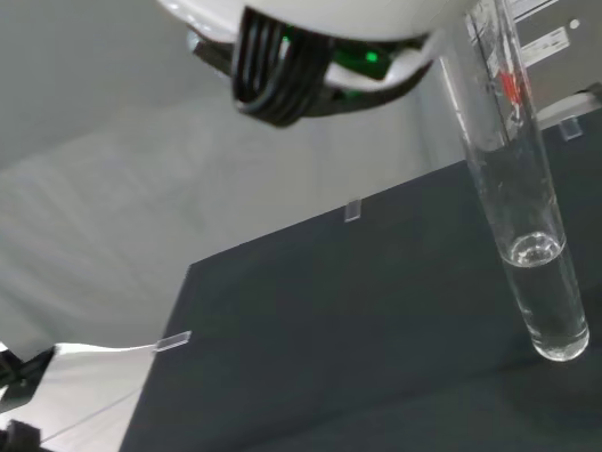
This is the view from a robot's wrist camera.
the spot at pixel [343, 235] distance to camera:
807 mm.
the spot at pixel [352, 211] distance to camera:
843 mm.
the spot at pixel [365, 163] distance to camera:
1597 mm.
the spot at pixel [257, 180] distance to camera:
1615 mm.
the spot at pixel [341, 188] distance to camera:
1625 mm.
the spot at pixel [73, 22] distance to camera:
1332 mm.
